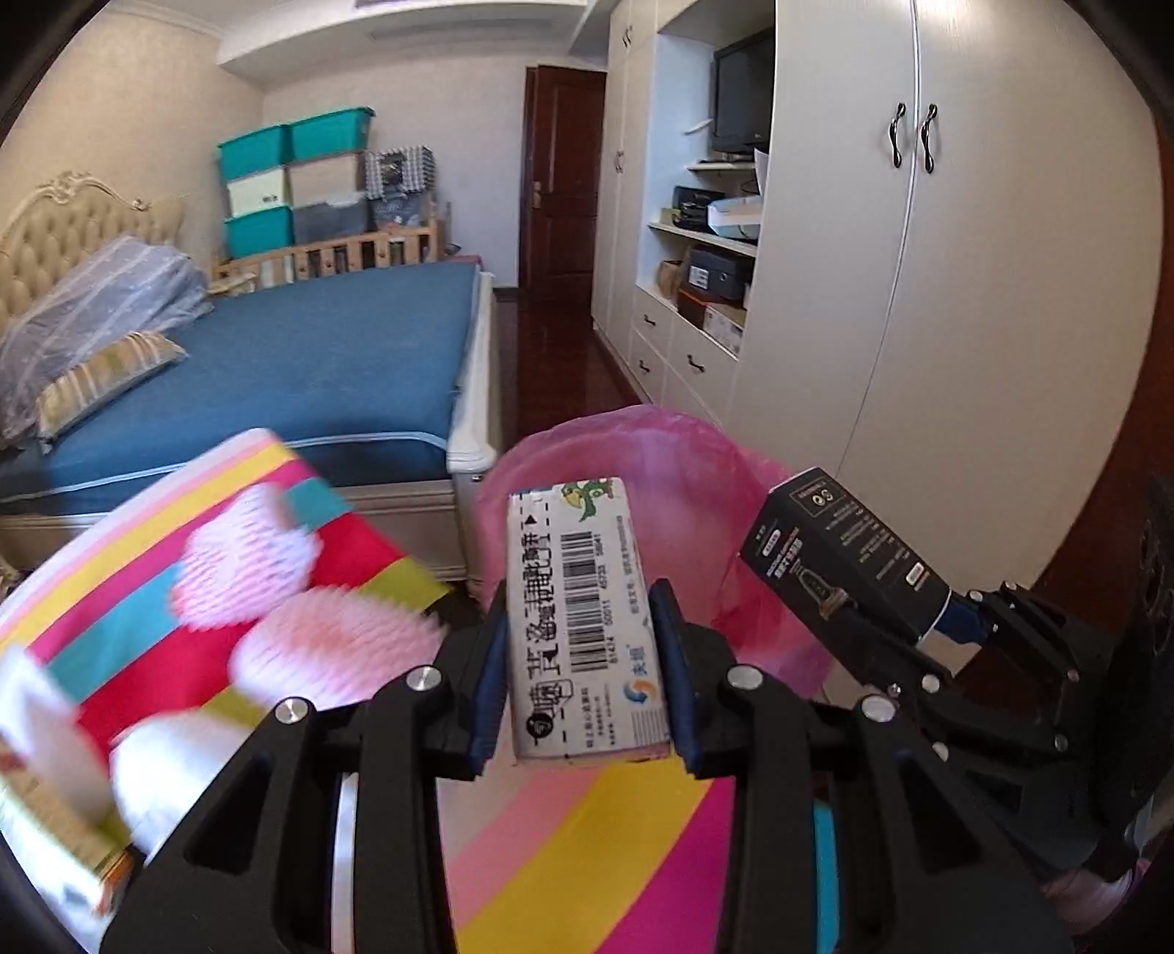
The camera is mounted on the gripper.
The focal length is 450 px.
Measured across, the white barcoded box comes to 33 mm.
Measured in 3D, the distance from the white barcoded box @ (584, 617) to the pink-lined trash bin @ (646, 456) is 277 mm.
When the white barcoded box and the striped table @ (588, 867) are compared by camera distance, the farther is the striped table.
